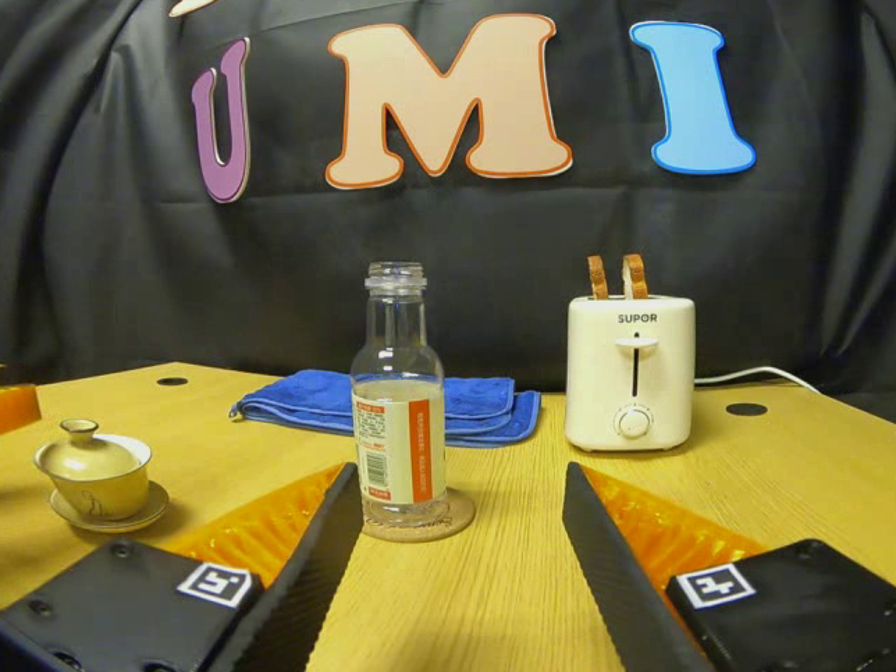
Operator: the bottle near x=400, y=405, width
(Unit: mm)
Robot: 54 millimetres
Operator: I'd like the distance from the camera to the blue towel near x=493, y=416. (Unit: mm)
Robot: 465 millimetres
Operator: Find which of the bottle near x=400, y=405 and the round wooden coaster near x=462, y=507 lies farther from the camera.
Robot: The round wooden coaster
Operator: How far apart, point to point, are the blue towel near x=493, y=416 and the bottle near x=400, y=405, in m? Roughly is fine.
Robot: 0.24 metres
